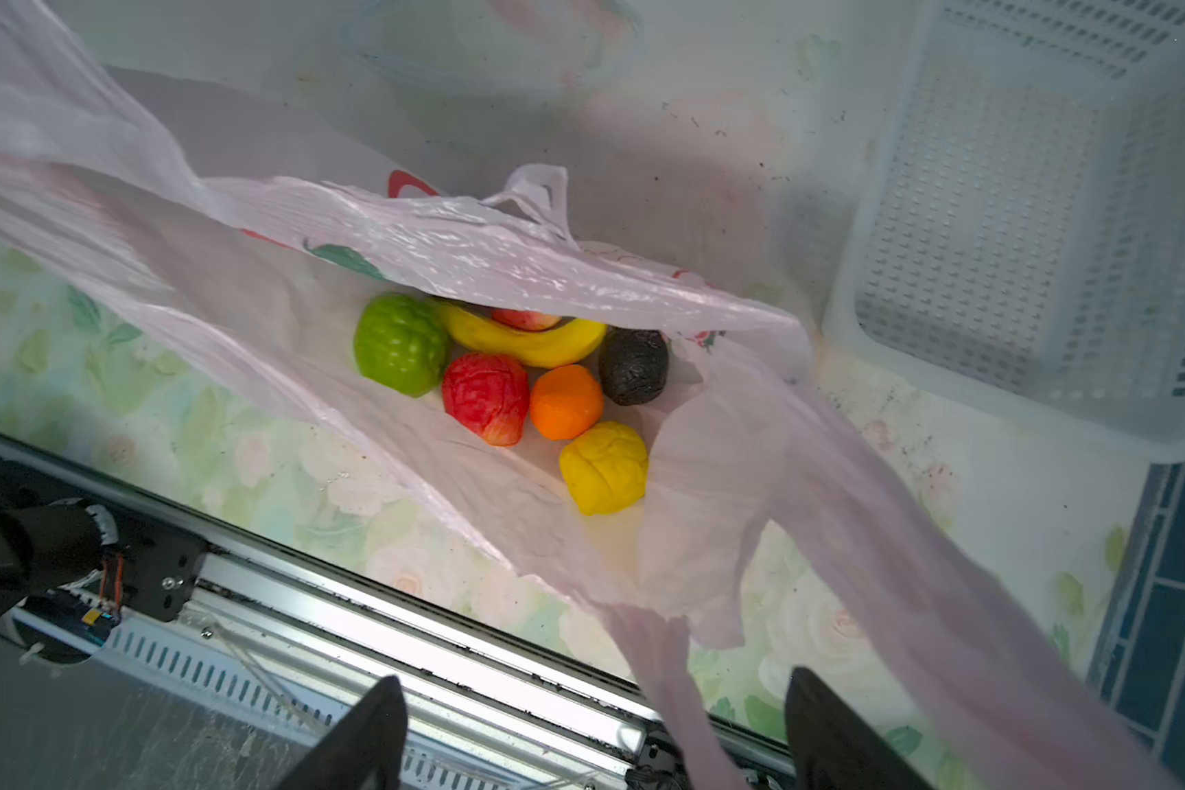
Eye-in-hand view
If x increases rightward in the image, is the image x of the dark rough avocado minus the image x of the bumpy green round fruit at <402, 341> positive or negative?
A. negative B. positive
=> B.
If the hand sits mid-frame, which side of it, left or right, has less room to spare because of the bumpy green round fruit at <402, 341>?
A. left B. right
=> A.
